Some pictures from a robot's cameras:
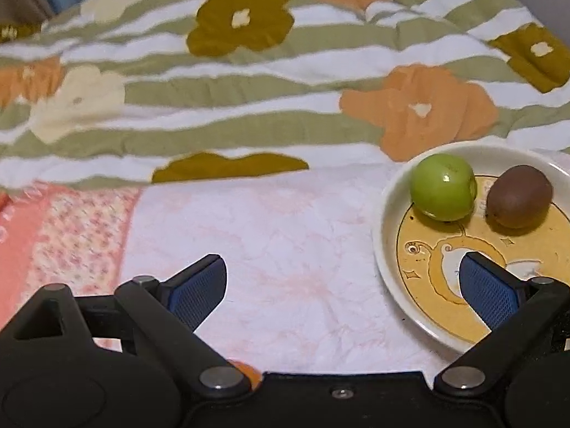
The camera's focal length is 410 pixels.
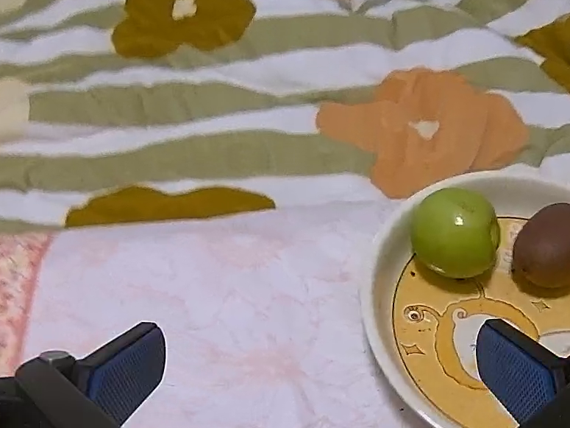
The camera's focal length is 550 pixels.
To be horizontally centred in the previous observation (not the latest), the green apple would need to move left.
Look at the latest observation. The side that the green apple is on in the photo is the right.
